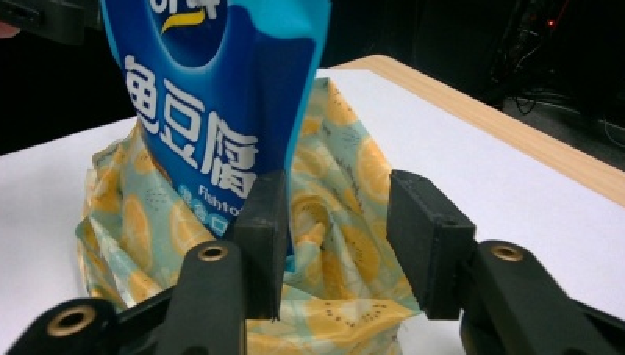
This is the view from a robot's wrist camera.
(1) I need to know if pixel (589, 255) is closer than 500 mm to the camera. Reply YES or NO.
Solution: YES
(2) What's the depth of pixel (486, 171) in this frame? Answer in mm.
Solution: Its depth is about 362 mm.
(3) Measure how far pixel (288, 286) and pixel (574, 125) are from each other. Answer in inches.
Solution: Roughly 73.4 in in a straight line.
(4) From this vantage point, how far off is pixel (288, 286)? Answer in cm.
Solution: 18.2 cm.
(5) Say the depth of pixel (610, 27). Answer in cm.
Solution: The depth is 135.2 cm.
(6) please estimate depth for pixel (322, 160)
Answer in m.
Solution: Close to 0.262 m.
